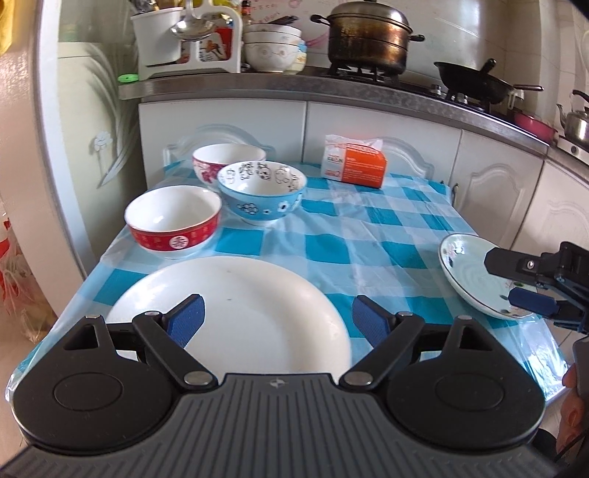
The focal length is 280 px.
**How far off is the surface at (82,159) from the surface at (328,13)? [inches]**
38.5 inches

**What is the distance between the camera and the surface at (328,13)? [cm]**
79.5 centimeters

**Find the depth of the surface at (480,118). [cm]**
49.8 centimeters

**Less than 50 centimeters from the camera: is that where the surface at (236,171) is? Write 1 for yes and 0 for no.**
1

